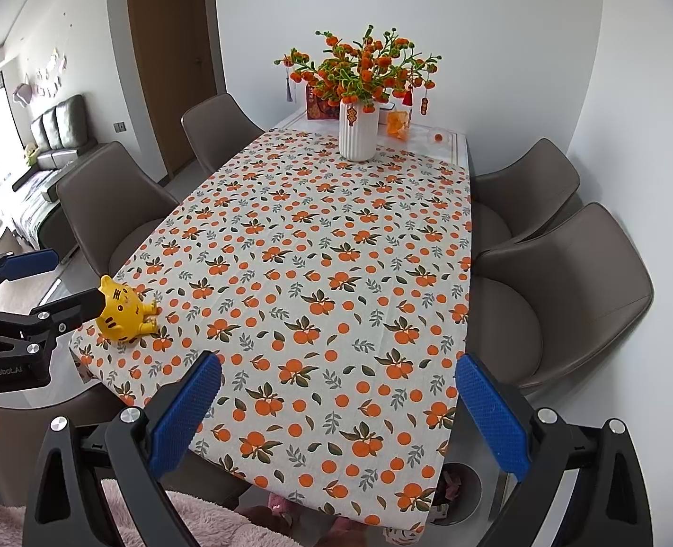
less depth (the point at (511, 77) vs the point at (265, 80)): The point at (511, 77).
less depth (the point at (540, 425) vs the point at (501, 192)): The point at (540, 425).
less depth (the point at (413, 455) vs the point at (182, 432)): The point at (182, 432).
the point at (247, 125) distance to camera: 1338 mm.
